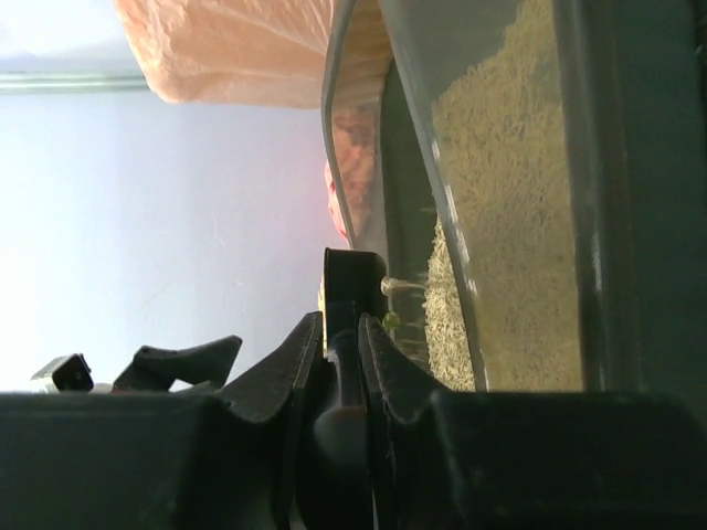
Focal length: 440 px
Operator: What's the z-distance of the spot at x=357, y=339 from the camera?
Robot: About 0.138 meters
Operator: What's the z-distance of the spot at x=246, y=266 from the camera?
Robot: About 0.885 meters
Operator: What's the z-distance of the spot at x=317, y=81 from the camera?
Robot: About 0.350 meters
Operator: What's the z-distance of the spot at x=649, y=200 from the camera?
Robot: About 0.126 meters
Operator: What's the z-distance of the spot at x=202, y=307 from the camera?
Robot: About 0.870 meters
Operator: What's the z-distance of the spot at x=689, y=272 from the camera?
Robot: About 0.136 meters
